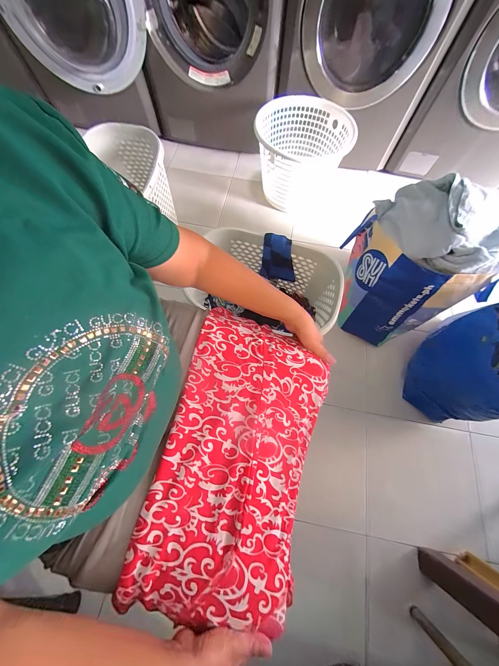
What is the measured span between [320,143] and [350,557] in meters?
1.786

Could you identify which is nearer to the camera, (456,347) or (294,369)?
(294,369)

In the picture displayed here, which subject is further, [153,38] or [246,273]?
[153,38]

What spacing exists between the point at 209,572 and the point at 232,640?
79mm

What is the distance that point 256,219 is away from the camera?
131.4 cm

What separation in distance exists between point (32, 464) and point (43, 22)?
1.487 metres

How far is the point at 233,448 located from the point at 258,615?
21.1cm

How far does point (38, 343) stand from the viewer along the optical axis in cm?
17.6

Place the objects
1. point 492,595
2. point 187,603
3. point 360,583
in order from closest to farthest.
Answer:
point 187,603 → point 492,595 → point 360,583

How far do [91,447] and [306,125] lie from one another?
1.568 metres

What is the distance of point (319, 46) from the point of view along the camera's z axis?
2.838ft

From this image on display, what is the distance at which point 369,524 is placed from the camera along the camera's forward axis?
2.542ft

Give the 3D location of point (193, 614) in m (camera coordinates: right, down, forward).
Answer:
(-0.077, 0.382, 0.314)

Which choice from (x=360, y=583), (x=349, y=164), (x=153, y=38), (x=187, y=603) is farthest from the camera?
(x=349, y=164)

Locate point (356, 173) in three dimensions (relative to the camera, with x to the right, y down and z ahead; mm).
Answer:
(665, -989, 1435)

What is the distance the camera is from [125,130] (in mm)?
859

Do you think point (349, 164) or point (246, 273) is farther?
point (349, 164)

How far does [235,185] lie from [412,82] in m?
0.966

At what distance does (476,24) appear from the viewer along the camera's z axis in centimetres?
92.0

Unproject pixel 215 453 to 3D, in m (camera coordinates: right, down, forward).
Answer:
(-0.057, 0.202, 0.388)

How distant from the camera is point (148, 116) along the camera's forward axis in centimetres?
127.5

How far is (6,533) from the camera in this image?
0.539ft

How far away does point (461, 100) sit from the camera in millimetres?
1117
